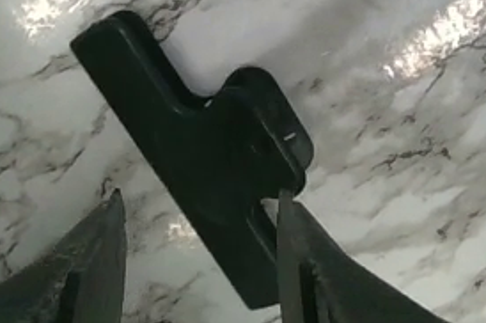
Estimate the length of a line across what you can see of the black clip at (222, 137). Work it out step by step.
Actual size ~ 4.4 cm
Edge pixels: (162, 179), (283, 96)
Size in pixels = sqrt((283 - 162)**2 + (179 - 96)**2) = 147 px
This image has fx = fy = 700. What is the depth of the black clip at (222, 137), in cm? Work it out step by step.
Distance = focal length * actual size / size in pixels = 700 * 4.4 / 147 = 21.0 cm
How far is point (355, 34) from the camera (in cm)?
19.9
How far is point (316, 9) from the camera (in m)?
0.198
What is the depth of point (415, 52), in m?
0.199
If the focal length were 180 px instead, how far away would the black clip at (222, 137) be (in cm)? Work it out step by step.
Distance = focal length * actual size / size in pixels = 180 * 4.4 / 147 = 5.4 cm
